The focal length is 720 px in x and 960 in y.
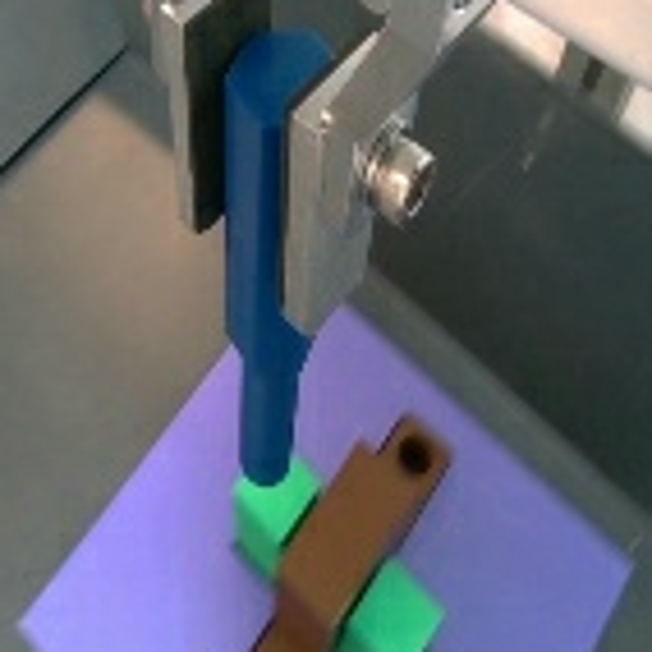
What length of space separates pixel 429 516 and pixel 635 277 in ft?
0.491

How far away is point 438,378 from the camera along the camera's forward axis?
1.619 ft

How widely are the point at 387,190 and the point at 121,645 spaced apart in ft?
0.967

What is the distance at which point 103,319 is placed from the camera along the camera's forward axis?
1.603ft

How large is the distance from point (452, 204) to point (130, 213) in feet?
0.758

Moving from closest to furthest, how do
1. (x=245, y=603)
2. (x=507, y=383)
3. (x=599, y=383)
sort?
1. (x=245, y=603)
2. (x=599, y=383)
3. (x=507, y=383)

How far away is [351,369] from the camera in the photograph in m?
0.428

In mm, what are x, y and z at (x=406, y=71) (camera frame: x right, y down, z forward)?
(12, -30, 116)

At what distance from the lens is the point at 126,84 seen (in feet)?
1.894

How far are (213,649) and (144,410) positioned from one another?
0.490 ft

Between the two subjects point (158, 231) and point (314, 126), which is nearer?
point (314, 126)

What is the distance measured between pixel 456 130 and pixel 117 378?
24.7 centimetres

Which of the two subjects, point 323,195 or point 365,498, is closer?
point 323,195

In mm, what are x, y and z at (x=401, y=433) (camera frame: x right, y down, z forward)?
(41, 45, 403)

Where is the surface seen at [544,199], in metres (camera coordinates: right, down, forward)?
(0.123, -0.053, 0.431)

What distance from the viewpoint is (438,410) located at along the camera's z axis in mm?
422

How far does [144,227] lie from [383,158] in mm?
430

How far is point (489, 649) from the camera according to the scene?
1.214 ft

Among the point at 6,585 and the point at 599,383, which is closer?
the point at 6,585

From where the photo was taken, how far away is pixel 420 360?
498mm

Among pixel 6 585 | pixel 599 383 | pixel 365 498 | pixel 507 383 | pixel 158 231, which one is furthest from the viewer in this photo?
pixel 158 231

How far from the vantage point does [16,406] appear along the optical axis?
457 mm

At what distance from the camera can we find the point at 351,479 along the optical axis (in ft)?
1.031
